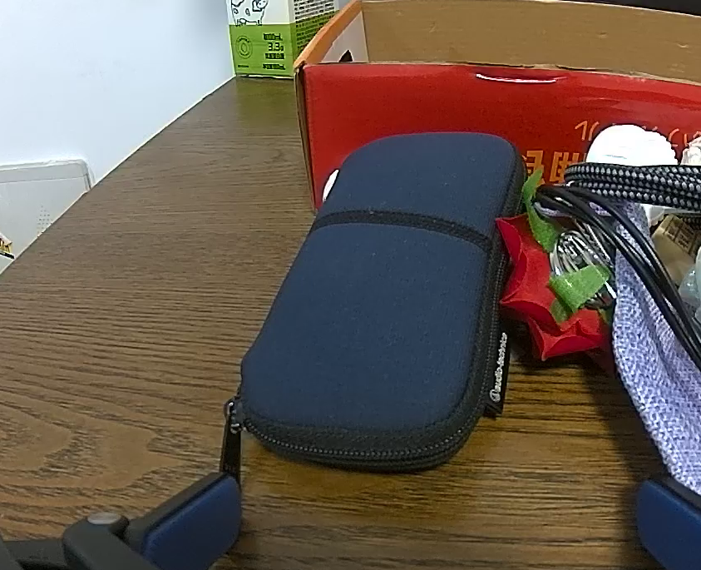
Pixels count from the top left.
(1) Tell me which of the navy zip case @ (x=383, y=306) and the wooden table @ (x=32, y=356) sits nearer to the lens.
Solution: The navy zip case sits closer.
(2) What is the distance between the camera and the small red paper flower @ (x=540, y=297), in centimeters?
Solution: The camera is 17.4 cm from the small red paper flower @ (x=540, y=297).
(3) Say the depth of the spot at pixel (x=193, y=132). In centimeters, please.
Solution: About 41.1 cm.
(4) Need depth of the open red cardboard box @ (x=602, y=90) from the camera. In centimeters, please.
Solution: It's 22.1 cm away.
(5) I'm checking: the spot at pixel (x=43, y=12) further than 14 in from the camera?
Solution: yep
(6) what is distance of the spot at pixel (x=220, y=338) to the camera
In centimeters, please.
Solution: It's about 21.8 cm away.
